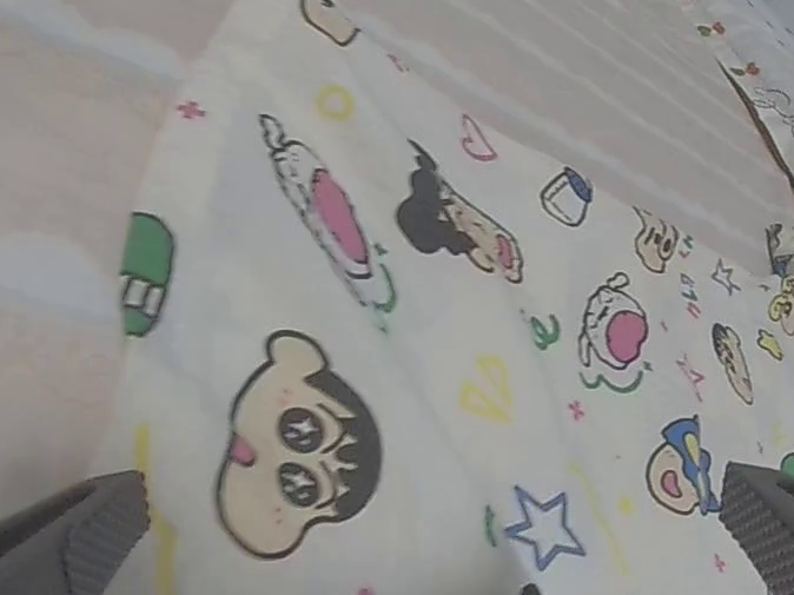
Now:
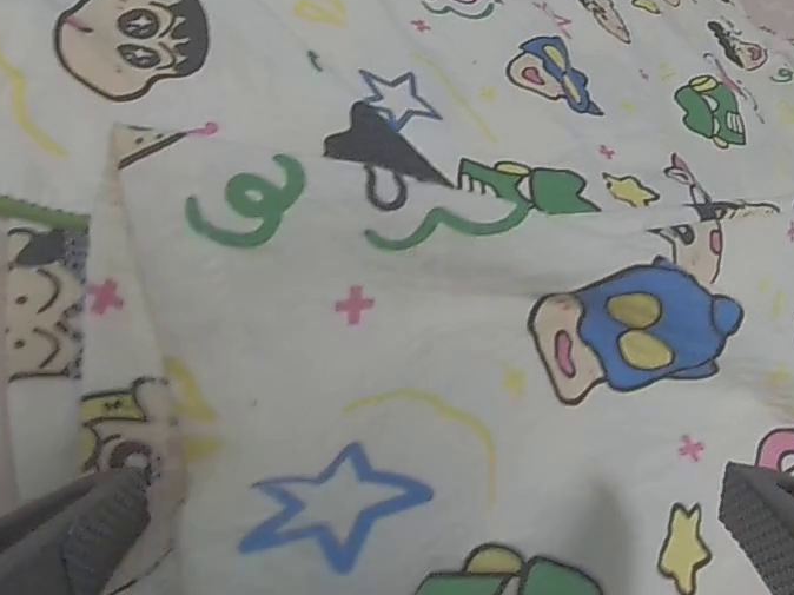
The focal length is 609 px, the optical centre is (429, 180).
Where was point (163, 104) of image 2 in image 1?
[316, 563]
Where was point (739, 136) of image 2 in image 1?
out of view
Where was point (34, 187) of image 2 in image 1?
out of view
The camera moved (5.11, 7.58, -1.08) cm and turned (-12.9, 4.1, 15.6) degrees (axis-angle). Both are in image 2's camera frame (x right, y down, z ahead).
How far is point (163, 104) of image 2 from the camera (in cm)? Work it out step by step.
Same point in image 1: (316, 563)
Lens distortion: too large to triangulate
Depth by eye ≈ 13.7 cm
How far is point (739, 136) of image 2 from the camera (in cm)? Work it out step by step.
Same point in image 1: out of view, so can't triangulate
Depth by eye ≈ 30.8 cm
